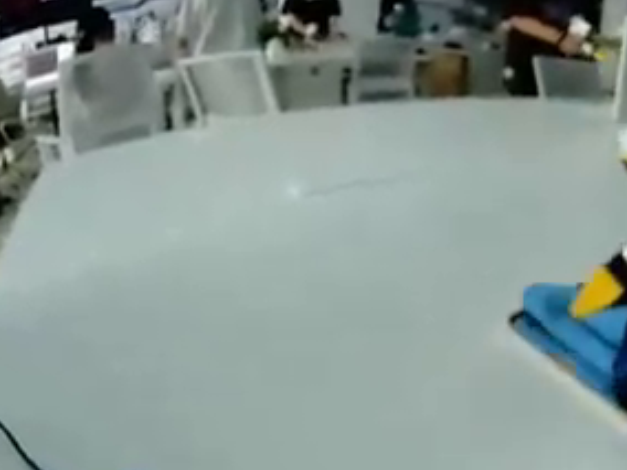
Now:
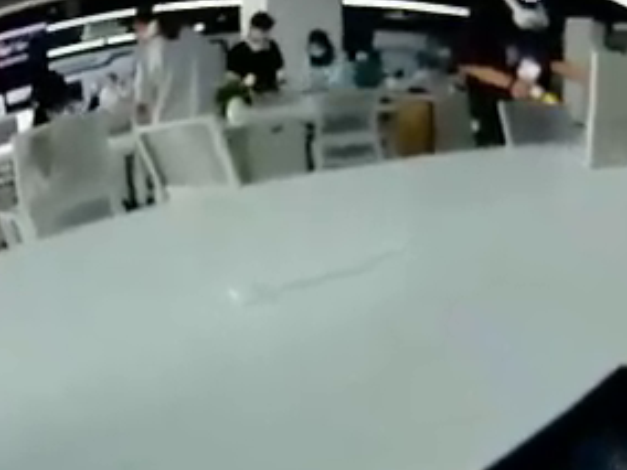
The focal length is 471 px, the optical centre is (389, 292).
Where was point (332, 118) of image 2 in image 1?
[368, 63]
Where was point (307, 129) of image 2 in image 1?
[344, 72]
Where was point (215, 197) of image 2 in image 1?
[255, 122]
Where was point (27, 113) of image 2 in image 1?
[66, 46]
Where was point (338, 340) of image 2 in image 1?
[388, 221]
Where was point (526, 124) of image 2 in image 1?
[559, 81]
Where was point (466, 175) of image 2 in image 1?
[500, 116]
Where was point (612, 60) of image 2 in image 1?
out of view
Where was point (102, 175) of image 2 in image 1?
[143, 103]
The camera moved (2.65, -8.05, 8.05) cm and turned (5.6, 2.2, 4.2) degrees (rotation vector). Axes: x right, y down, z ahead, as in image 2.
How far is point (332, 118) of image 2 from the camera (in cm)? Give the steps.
Match in image 1: (368, 63)
Lens distortion: too large to triangulate
Depth by eye ≈ 325.3 cm
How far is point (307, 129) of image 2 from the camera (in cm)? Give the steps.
Match in image 1: (344, 72)
Lens distortion: too large to triangulate
Depth by eye ≈ 300.7 cm
